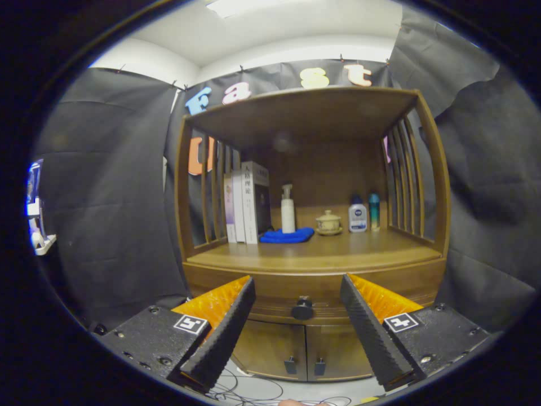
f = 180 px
**Question:** Tell me the distance from the viewpoint to pixel [396, 278].
**Answer:** 0.221 m

**Question:** Please report the distance between the lens and the countertop at [327, 251].
**Answer:** 0.373 m

**Question:** Which would the camera see as farther away: pixel [201, 101] or the drawer at [282, 301]?
**Answer:** pixel [201, 101]

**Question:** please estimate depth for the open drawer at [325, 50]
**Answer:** I don't see the open drawer anywhere in the frame.

